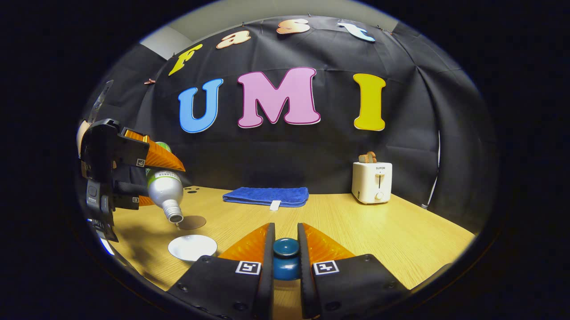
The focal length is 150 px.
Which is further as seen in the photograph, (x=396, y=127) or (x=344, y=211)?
(x=396, y=127)

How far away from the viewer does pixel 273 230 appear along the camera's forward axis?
4.97 inches

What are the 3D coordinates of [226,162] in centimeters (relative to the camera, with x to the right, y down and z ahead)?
(-31.2, -0.5, 70.3)

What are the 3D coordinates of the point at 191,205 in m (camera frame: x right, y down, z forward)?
(-0.378, 0.188, 0.458)

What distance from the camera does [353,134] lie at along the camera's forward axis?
0.564m

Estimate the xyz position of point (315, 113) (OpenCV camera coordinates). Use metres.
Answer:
(0.126, -0.245, 0.571)

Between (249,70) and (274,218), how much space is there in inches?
29.93

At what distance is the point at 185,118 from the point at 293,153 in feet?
2.204

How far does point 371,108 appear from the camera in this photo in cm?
50.6

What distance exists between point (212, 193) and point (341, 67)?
953mm

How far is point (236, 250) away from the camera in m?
0.083

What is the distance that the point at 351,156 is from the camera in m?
0.595

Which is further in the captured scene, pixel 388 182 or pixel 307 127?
pixel 307 127

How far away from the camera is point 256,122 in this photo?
0.631 meters

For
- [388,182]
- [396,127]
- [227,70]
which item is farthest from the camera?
[227,70]

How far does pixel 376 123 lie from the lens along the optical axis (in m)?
0.521

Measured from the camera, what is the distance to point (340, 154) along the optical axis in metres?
0.601

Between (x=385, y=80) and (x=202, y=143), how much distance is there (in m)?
1.027

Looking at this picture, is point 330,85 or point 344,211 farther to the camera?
point 330,85

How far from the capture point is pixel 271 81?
22.27 inches

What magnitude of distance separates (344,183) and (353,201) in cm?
14.1

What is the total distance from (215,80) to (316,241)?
87.1cm

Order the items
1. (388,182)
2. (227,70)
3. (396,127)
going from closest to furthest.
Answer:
(388,182) → (396,127) → (227,70)
